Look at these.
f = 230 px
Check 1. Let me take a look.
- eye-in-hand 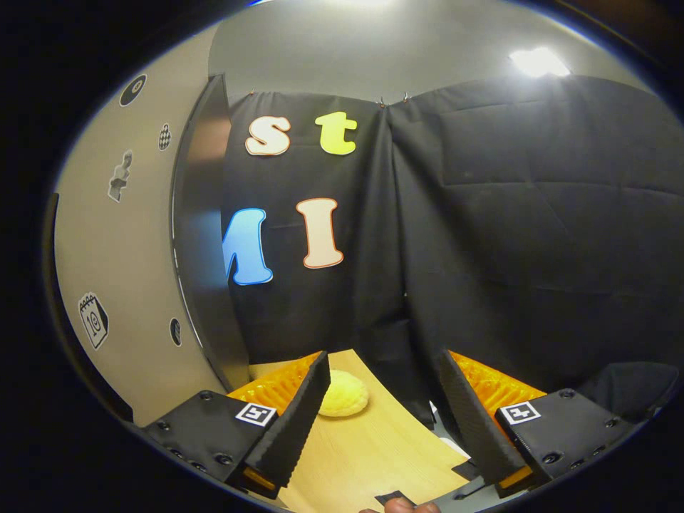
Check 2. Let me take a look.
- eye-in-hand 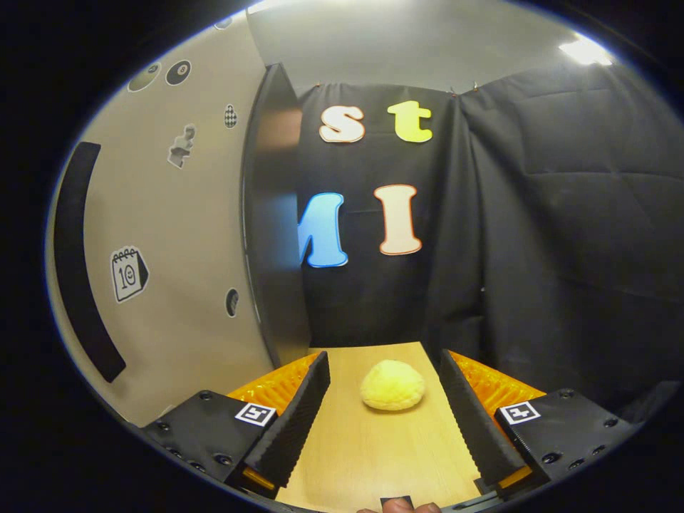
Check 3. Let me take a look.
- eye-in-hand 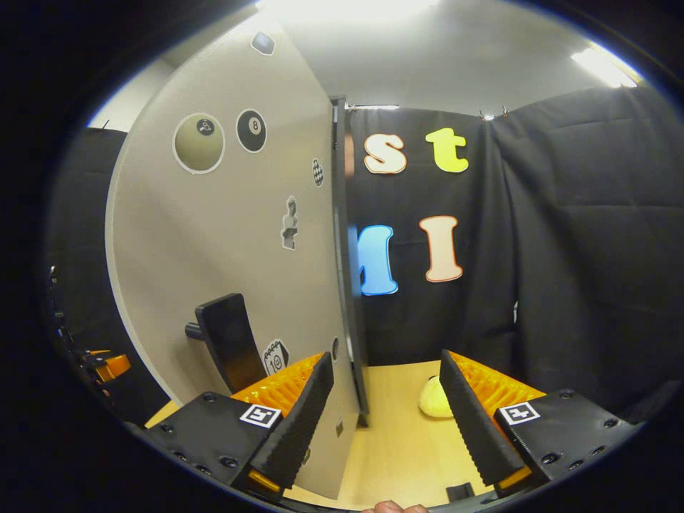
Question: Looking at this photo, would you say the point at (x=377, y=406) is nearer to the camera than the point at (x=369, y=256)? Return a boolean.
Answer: True

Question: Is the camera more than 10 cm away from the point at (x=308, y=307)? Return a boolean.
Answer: True

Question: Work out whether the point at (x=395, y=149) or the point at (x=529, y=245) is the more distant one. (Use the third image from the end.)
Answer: The point at (x=395, y=149)

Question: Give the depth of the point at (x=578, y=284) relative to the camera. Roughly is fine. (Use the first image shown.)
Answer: 38 cm

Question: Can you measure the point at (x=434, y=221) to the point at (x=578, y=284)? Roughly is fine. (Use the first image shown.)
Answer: 57 cm

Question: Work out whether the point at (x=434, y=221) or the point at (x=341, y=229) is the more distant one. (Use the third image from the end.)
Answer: The point at (x=341, y=229)

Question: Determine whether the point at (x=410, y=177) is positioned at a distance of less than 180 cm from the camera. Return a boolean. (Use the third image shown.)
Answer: True

